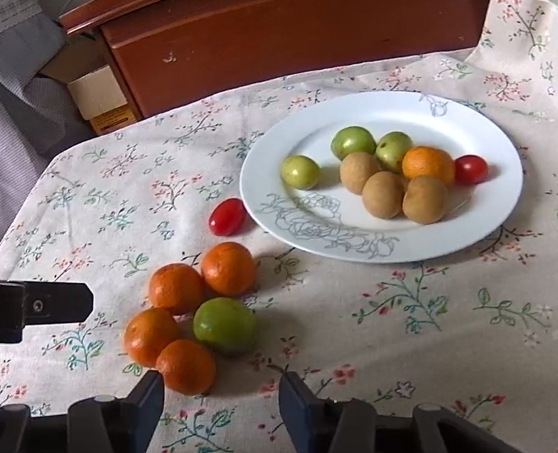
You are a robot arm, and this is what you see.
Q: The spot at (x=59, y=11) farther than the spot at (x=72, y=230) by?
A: Approximately 14.9 in.
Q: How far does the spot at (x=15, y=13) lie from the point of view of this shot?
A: Roughly 20.1 in.
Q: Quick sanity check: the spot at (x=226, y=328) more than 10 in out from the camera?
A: no
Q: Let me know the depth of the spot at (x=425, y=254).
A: Approximately 8.4 in.
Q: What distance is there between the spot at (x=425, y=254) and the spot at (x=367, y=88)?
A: About 9.6 in.
